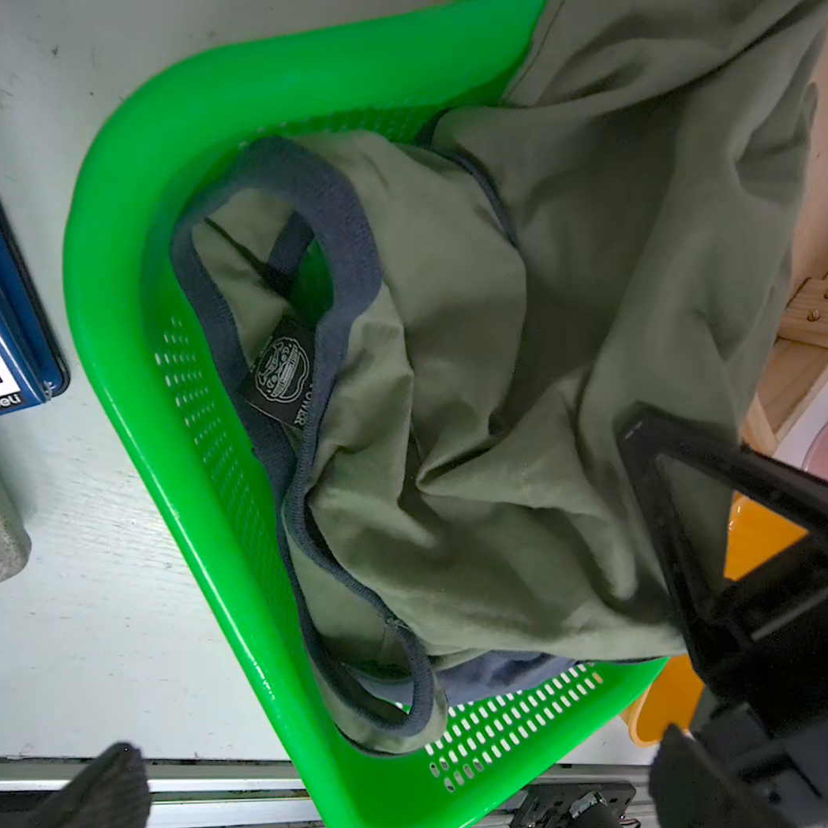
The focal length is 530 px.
You point straight at the green basket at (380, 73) after moving 7 millimeters to the left and 114 millimeters up.
Measured along the approach axis, the fingertips are short of the green basket by 127 millimeters.
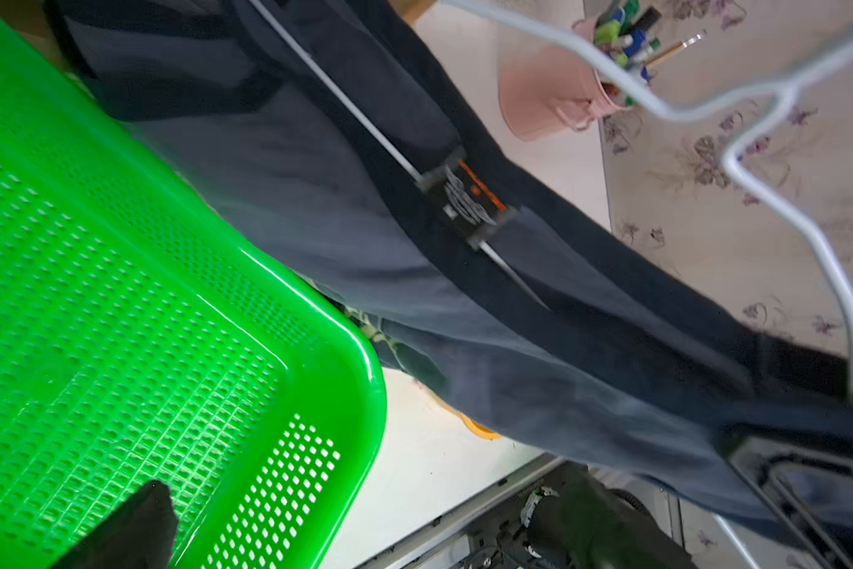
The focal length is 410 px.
Measured along the approach axis, the fingertips are short of the green basket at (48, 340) by 160 millimeters.
